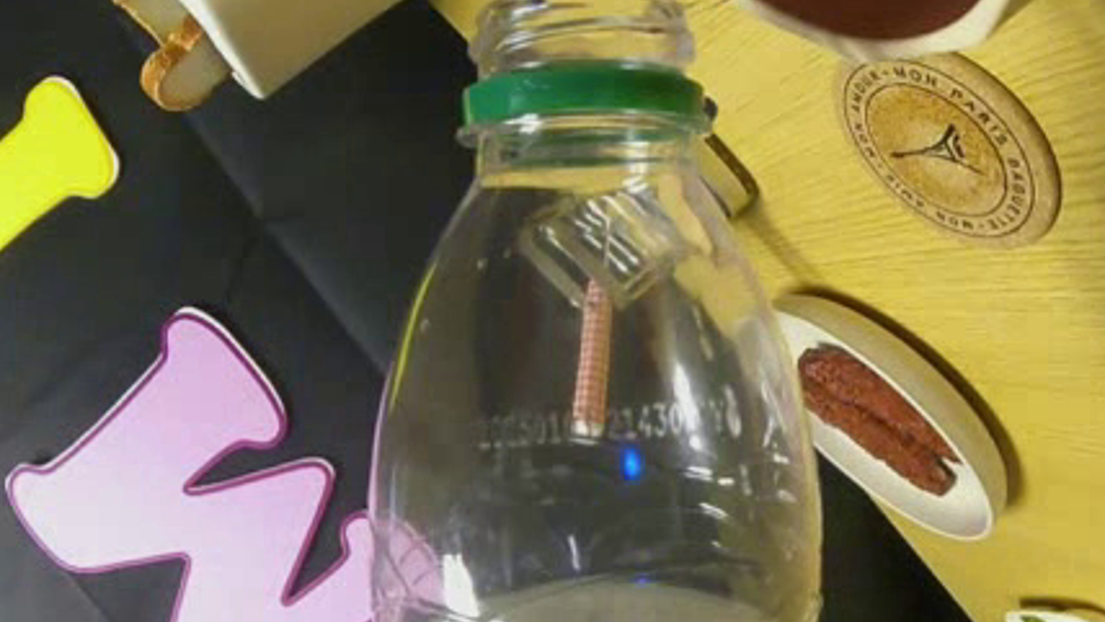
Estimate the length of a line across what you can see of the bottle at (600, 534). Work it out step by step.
Physical size: about 5.5 cm
Edge pixels: (378, 534), (819, 534)
Size in pixels = 819 - 378 = 441 px
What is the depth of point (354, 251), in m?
0.658
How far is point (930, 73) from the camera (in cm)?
25.4
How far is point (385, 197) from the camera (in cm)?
66.3
